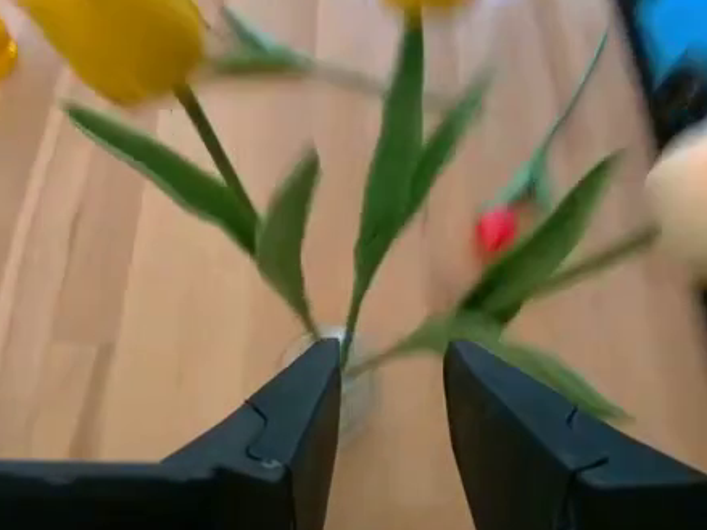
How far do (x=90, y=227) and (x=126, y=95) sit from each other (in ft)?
1.07

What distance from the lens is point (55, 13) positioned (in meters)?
0.11

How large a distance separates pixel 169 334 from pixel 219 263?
2.67 inches

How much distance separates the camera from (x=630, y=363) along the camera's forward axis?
42.8cm

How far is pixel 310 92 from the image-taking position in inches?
19.40

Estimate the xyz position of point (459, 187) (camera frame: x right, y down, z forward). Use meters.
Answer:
(0.095, -0.069, 0.473)

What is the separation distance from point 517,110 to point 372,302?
251mm

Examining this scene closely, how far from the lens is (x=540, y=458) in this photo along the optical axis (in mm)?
63

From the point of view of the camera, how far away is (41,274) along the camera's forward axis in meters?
0.39

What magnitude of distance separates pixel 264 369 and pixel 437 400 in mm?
132

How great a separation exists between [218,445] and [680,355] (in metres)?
0.47

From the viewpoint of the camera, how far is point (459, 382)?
0.09 meters

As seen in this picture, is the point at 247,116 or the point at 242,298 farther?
the point at 247,116

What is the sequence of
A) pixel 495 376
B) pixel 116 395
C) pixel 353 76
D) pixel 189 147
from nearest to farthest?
pixel 495 376 < pixel 116 395 < pixel 189 147 < pixel 353 76

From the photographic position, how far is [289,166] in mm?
458

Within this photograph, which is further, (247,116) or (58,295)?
(247,116)

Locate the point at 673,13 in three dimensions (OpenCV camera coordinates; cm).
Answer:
(33.0, -25.9, 55.2)

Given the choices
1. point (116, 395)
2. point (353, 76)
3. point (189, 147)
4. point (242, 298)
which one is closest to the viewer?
point (116, 395)

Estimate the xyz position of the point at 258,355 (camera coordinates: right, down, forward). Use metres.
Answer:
(-0.072, 0.068, 0.389)

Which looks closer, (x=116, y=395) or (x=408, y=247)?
(x=116, y=395)

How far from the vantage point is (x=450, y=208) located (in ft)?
1.52

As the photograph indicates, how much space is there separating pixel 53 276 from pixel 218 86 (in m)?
0.22

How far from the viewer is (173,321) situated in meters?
0.39
